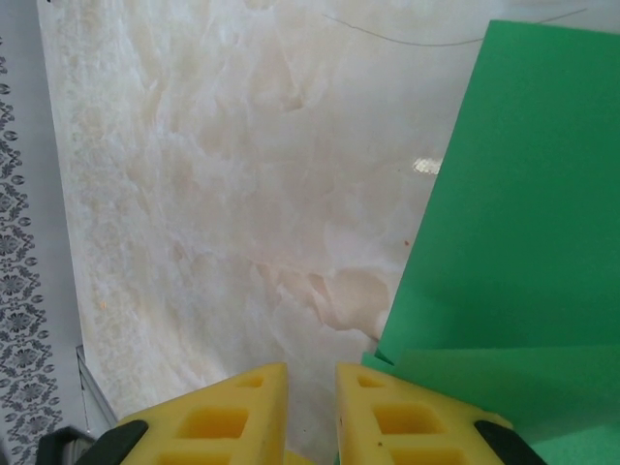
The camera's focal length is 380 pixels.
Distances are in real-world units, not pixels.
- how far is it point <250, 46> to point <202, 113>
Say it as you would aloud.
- fifty-one millimetres
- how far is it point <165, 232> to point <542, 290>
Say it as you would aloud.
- two hundred twenty-eight millimetres
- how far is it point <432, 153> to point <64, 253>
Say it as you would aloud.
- five hundred ninety-six millimetres
